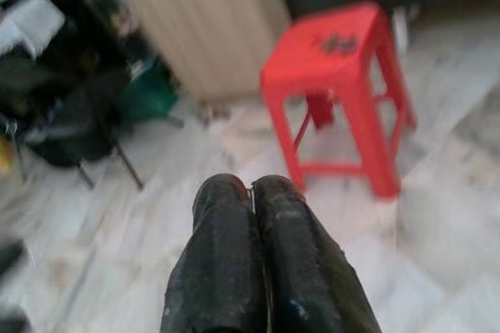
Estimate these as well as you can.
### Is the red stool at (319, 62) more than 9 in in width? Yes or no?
Yes

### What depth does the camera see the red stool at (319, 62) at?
80.2 cm

